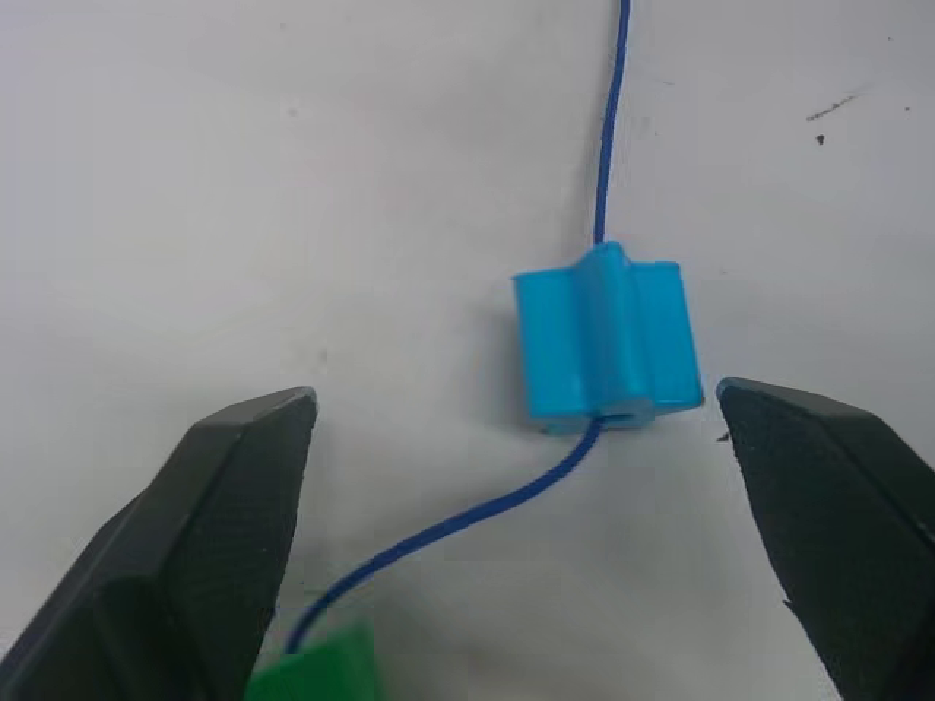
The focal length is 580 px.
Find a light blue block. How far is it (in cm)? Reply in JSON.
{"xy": [605, 329], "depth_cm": 9.7}
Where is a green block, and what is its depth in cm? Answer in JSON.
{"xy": [336, 671], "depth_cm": 9.0}
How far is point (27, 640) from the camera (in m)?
0.056
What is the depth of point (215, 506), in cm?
6.6
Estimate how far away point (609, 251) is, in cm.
9.8
